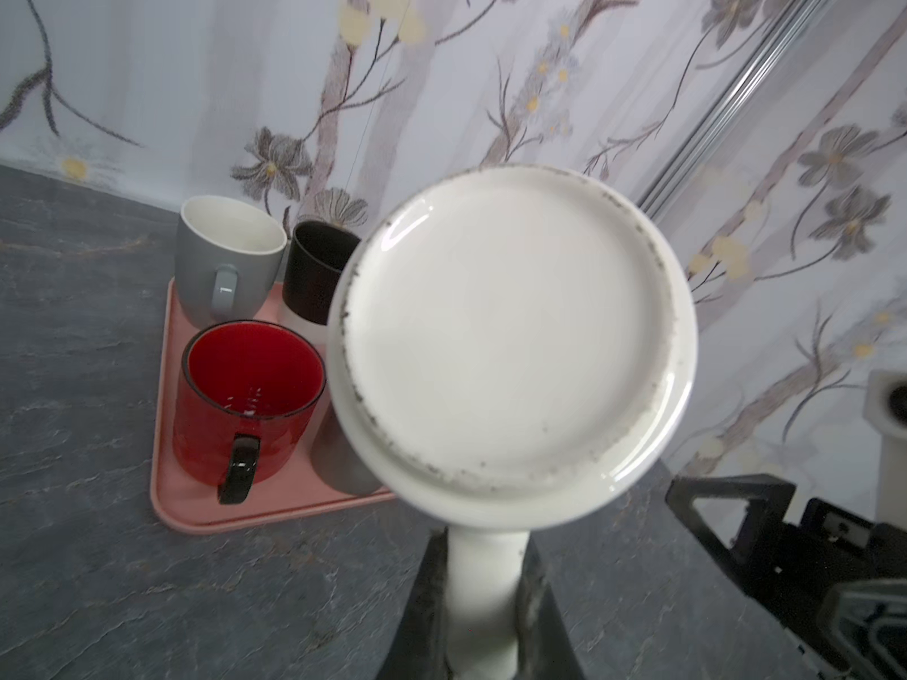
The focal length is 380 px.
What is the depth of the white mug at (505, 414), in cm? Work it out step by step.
Actual size ≈ 6.7 cm
Endpoints: (333, 300), (623, 492)
Apparent size = √((623 − 333)² + (492 − 300)²) = 348 px
Depth = focal length × actual size / apparent size = 380 × 6.7 / 348 = 7.3 cm
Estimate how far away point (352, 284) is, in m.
0.08
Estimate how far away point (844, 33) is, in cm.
63.0
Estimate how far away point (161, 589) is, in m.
0.23
